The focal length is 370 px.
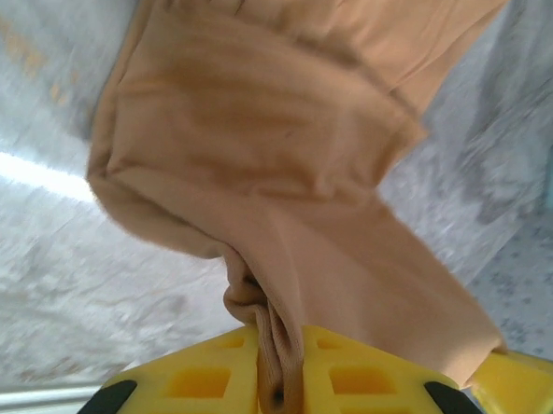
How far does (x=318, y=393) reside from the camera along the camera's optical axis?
0.059 m

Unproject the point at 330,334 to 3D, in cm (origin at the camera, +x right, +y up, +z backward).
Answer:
(1.2, -2.9, -8.2)

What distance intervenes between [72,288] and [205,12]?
0.532ft

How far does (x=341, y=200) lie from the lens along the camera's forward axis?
0.812 ft

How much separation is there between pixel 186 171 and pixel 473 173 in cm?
35.8

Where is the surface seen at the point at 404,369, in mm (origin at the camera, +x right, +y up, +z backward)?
(23, -30, -66)

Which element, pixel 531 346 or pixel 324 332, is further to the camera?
pixel 531 346

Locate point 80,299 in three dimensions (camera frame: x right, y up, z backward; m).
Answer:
(-0.114, -0.054, -0.212)

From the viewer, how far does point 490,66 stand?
0.308 m

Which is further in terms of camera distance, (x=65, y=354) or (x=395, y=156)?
(x=395, y=156)

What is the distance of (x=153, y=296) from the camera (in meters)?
0.243

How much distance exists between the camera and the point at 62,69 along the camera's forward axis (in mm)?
142

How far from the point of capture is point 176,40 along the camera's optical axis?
15.1 cm

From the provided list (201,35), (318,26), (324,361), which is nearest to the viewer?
(324,361)

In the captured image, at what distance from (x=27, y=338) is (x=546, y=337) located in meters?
0.758

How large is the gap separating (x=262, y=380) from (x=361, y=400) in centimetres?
2.3

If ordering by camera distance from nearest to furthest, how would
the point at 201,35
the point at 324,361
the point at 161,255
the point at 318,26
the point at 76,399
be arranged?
the point at 324,361
the point at 201,35
the point at 318,26
the point at 161,255
the point at 76,399

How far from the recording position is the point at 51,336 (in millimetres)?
215

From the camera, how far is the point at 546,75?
376mm

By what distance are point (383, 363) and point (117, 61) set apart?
0.150m

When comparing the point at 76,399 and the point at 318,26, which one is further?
the point at 76,399

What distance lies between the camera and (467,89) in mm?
308
